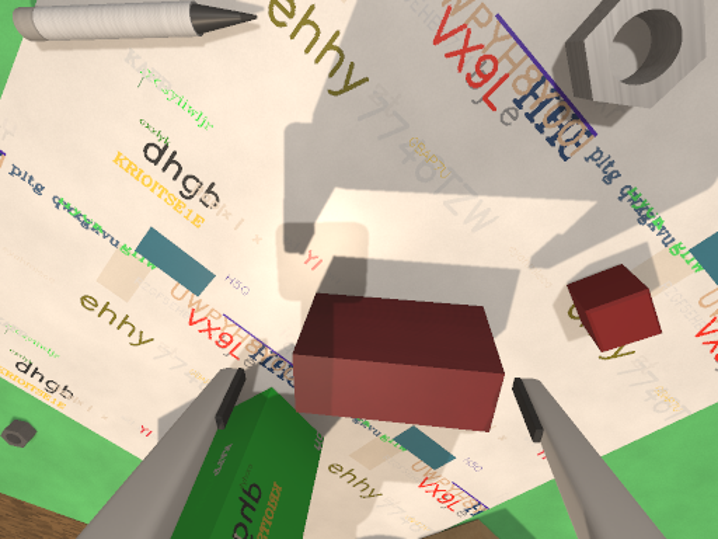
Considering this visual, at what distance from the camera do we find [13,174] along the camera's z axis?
181 mm

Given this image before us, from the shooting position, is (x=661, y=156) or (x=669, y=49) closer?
(x=669, y=49)

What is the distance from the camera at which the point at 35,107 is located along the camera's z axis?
0.17 m

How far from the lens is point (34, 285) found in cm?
21.0

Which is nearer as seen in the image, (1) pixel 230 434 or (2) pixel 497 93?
(2) pixel 497 93

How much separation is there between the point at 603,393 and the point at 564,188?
117 millimetres

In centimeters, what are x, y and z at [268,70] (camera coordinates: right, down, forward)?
(-3.4, -7.6, 15.0)

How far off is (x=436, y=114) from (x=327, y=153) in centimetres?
4.6

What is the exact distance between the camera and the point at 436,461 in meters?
0.24

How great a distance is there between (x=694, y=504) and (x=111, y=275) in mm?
360

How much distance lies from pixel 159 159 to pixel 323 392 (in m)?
0.12

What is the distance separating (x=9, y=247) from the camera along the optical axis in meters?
0.20

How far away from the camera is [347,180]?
0.545 ft

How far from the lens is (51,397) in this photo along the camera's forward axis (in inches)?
9.93

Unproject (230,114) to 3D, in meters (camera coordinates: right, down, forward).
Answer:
(-0.052, -0.063, 0.158)

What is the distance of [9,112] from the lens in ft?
0.55

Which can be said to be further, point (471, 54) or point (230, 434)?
point (230, 434)
